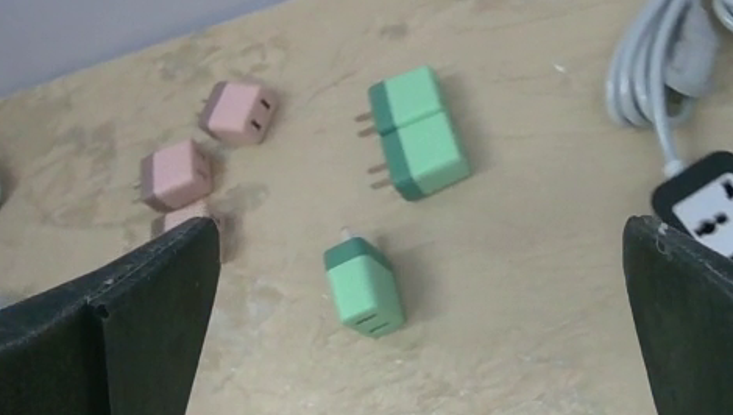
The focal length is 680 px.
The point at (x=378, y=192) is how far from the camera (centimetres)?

44.5 centimetres

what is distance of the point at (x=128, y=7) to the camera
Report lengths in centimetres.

58.8 centimetres

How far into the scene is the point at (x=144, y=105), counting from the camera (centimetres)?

59.1 centimetres

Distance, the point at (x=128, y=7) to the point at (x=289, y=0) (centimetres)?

14.0 centimetres

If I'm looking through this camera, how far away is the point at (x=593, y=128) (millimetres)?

394 millimetres

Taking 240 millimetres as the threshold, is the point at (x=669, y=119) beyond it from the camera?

Yes

